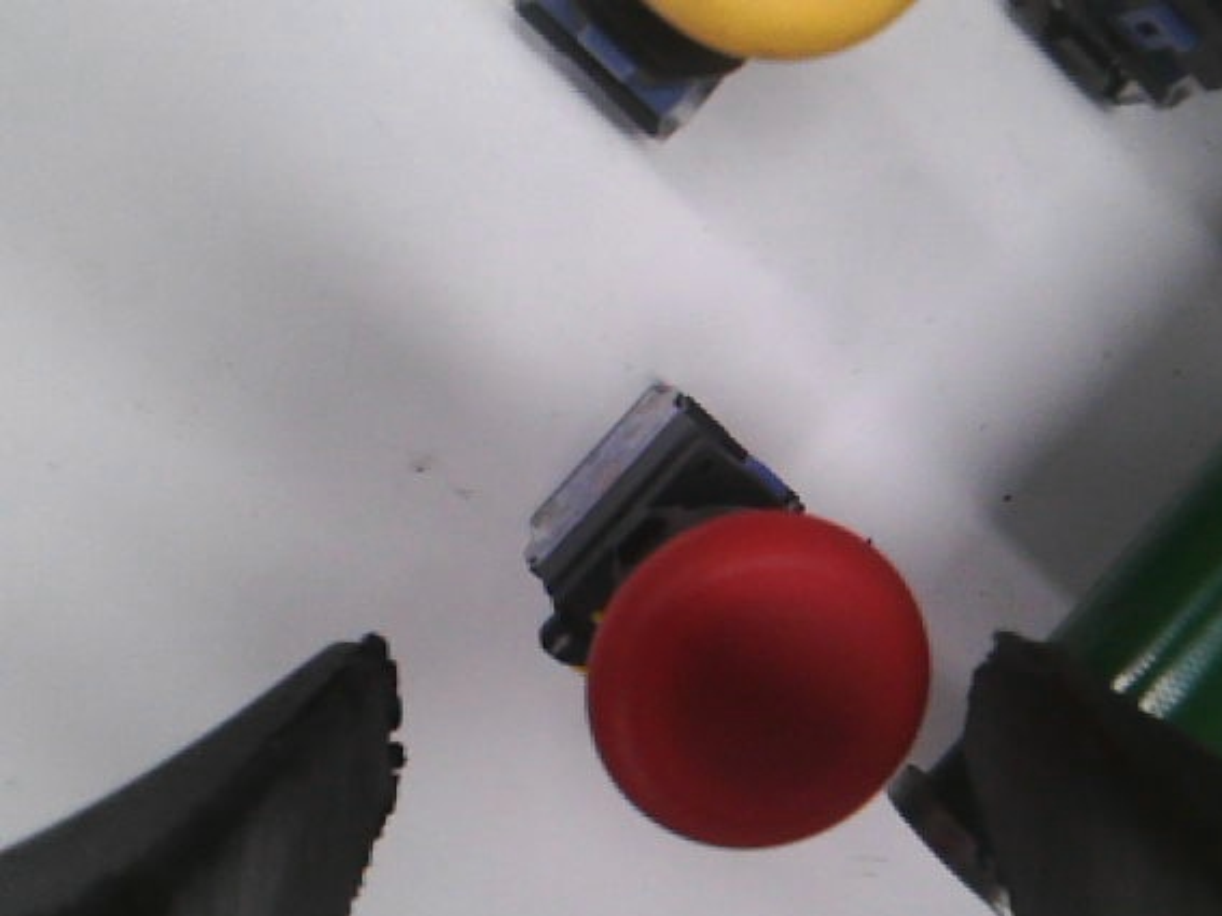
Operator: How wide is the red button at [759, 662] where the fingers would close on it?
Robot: 1.5 inches
